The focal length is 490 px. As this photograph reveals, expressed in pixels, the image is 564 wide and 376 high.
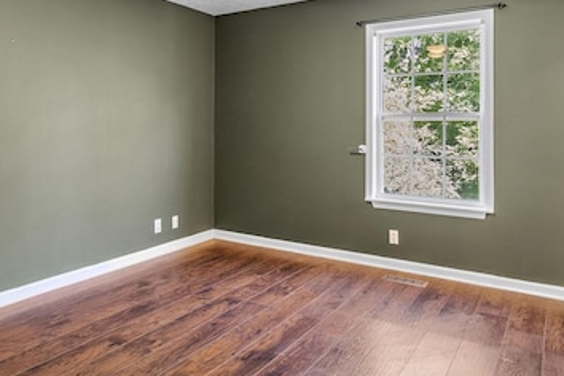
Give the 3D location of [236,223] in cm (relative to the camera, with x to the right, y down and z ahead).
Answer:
(-51, 38, 539)

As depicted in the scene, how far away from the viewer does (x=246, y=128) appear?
17.1 ft

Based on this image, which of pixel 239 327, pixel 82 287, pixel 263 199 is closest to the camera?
pixel 239 327

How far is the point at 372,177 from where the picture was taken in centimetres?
459

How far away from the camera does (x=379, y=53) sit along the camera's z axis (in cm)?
447

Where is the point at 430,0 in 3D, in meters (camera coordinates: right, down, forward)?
(1.26, -1.61, 4.10)

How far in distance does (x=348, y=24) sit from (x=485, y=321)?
2.73 m

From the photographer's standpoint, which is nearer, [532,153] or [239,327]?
[239,327]

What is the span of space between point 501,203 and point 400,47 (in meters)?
1.58

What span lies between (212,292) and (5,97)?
6.94 feet

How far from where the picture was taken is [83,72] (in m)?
3.88

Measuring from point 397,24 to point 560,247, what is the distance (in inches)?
86.5

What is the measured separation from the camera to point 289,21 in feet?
15.8

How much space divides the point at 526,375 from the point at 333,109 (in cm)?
271

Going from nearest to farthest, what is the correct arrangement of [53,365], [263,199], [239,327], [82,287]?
[53,365] < [239,327] < [82,287] < [263,199]

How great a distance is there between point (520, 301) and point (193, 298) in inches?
94.3

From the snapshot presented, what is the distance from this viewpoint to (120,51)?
418 centimetres

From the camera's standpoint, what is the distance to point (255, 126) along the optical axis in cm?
514

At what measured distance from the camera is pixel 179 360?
275 cm

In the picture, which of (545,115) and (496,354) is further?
(545,115)

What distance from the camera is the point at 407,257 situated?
175 inches

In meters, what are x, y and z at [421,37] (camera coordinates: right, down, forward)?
(1.23, -1.34, 4.29)
